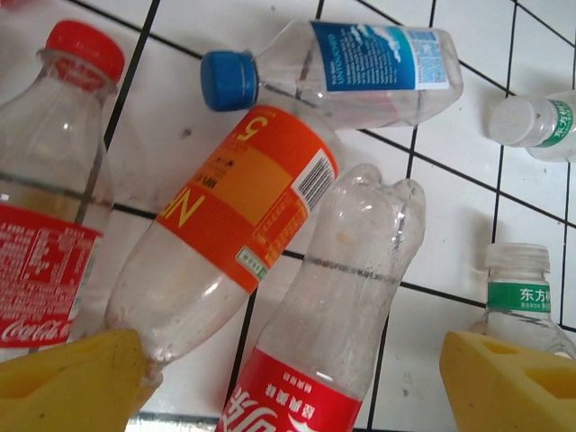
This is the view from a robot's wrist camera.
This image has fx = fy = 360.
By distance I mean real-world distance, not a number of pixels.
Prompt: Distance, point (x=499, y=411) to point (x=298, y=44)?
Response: Around 17.3 centimetres.

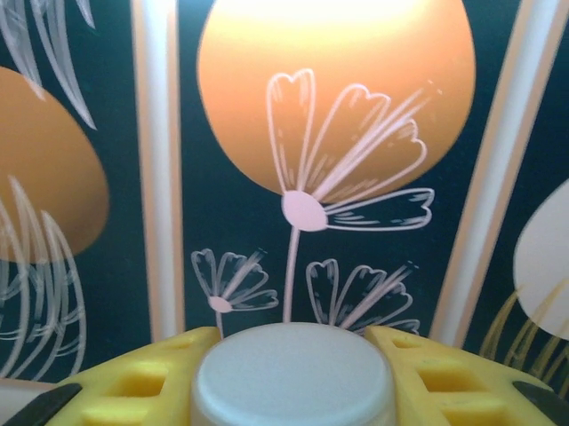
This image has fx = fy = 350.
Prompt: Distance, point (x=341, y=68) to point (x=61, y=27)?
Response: Around 27.3 centimetres.

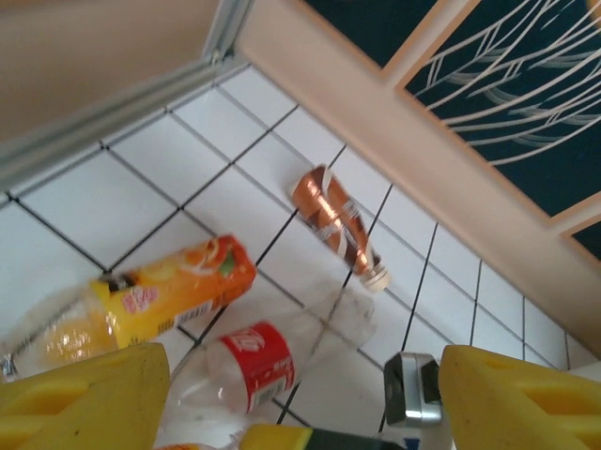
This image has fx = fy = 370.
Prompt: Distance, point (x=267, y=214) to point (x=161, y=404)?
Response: Around 35.8 centimetres.

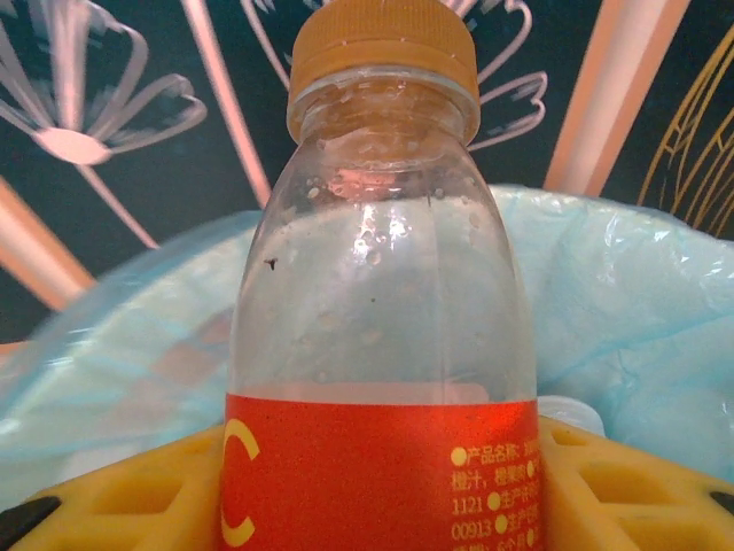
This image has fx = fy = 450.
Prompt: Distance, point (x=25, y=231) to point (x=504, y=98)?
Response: Around 28.5 centimetres.

